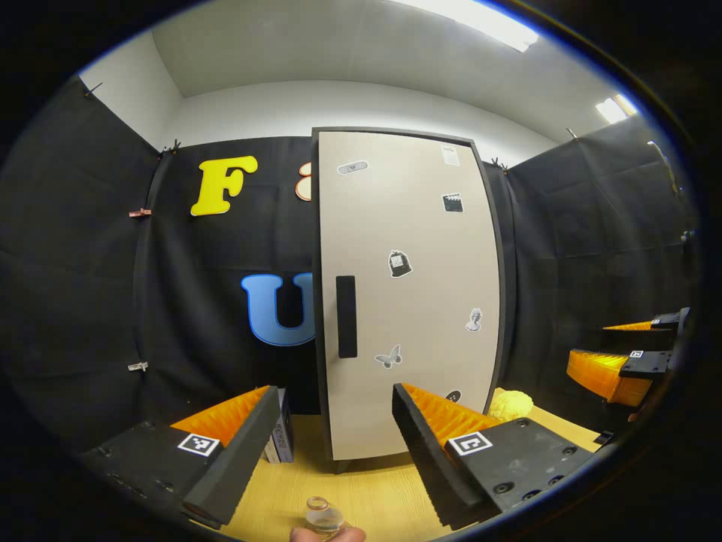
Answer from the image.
When the spot at pixel [222, 280] and the spot at pixel [450, 201] are compared by distance to the camera, the closer is the spot at pixel [450, 201].
In camera coordinates, the spot at pixel [386, 406] has a depth of 404 mm.
Relative to the camera, the spot at pixel [264, 187] sits at a depth of 879 mm.
Between the spot at pixel [421, 269] and the spot at pixel [298, 385], the more distant from the lens is the spot at pixel [298, 385].
The spot at pixel [166, 220] sits 734 mm from the camera.
